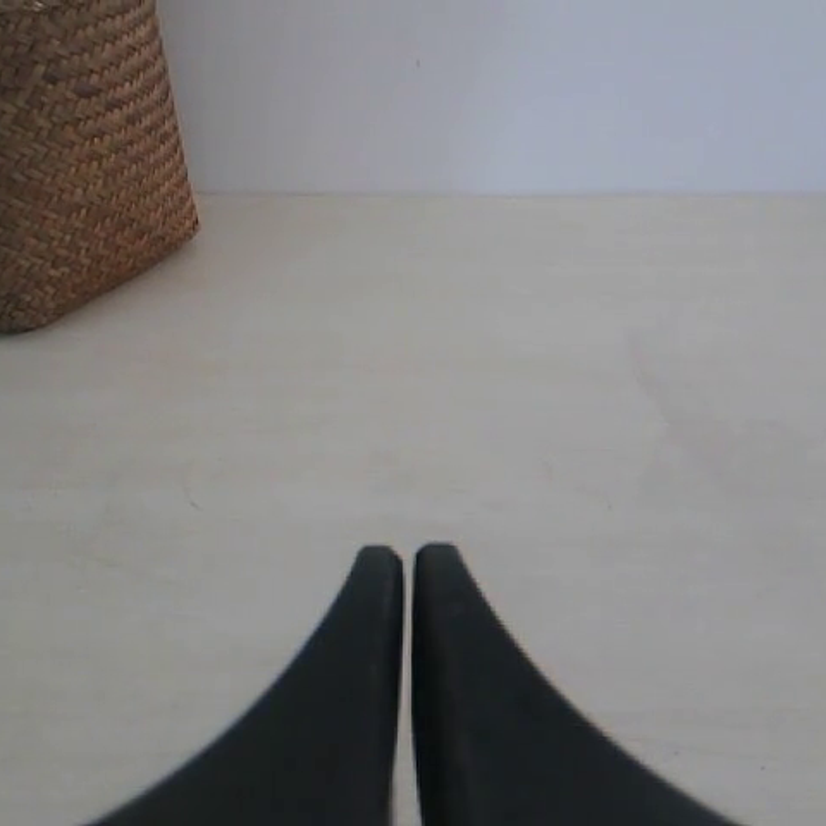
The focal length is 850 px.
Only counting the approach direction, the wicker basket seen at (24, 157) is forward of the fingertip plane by 357 mm.
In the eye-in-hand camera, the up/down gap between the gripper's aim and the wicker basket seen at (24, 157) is 23 mm up.
